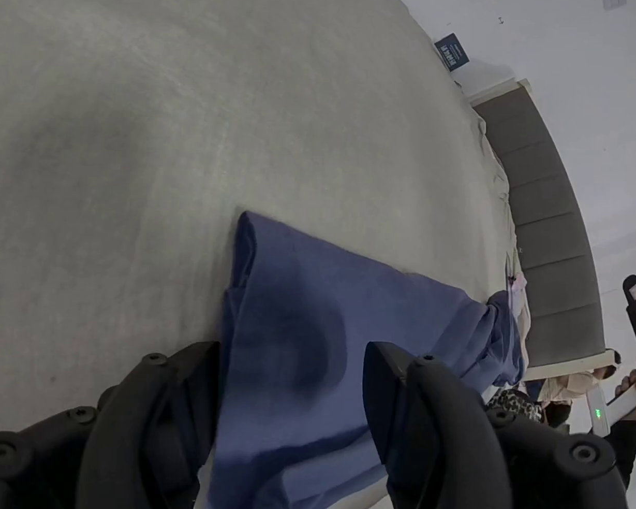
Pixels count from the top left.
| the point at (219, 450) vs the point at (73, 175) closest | the point at (73, 175) |
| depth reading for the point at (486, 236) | 58.4 centimeters |
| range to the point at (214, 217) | 11.3 centimeters |
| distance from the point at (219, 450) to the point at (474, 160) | 78.3 centimeters |
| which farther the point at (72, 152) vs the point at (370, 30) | the point at (370, 30) |
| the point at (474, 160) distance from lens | 66.4 centimeters |
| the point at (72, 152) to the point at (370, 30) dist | 38.9 centimeters |
